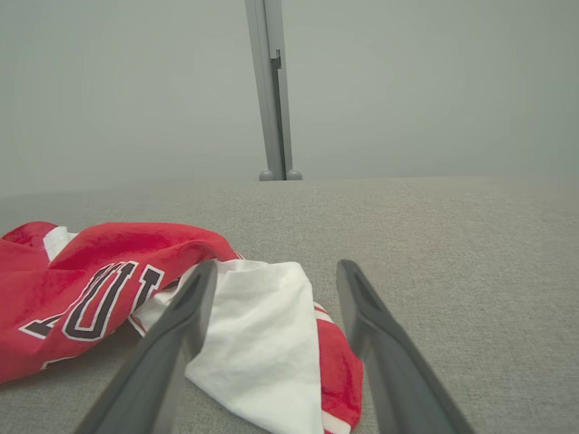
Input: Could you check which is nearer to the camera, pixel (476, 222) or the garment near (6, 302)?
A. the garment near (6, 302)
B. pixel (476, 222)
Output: A
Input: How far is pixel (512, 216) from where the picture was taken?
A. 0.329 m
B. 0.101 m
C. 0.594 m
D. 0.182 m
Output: A
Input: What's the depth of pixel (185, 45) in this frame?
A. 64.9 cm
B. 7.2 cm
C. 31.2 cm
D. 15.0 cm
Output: A
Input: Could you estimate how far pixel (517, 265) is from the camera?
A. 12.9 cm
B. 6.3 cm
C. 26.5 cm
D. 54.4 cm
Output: C
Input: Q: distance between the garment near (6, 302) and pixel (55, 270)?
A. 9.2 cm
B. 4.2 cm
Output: B
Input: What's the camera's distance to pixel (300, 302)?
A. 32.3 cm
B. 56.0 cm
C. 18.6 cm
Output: C
